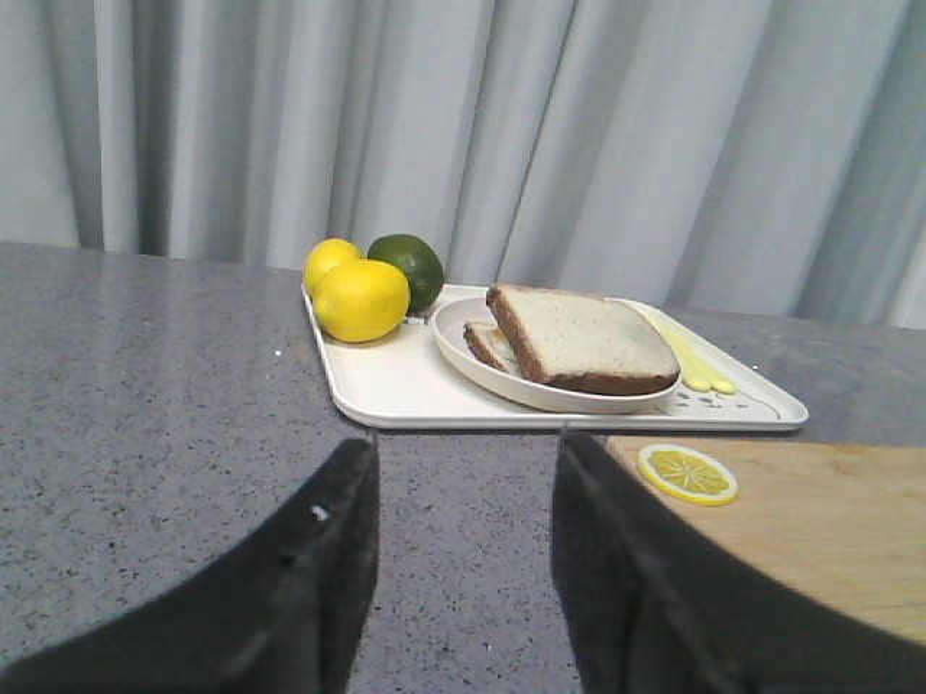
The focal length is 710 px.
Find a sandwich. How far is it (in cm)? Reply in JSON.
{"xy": [570, 340], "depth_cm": 52.4}
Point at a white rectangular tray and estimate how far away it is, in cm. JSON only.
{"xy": [394, 382], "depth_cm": 51.0}
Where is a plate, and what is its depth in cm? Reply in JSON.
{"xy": [567, 398], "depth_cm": 48.0}
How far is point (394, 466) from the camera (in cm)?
40.8
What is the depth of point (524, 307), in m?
0.54
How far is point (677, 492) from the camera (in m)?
0.42
